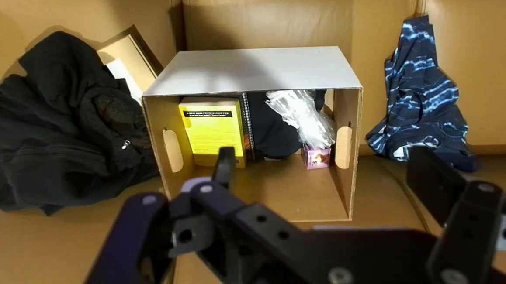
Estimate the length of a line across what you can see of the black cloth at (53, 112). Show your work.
Physical size ≈ 36.5 cm
Opposite edges: (35, 45), (79, 205)
Apparent size = sqrt((79 - 35)^2 + (205 - 45)^2) = 166 px
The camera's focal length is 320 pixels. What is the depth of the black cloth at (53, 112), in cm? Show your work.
Distance = focal length * physical size / apparent size = 320 * 36.5 / 166 = 70.4 cm
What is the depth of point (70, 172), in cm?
67.5
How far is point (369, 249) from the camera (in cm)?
8.9
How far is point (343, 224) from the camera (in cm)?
73.1
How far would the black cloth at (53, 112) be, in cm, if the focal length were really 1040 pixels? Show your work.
Distance = focal length * physical size / apparent size = 1040 * 36.5 / 166 = 228.7 cm
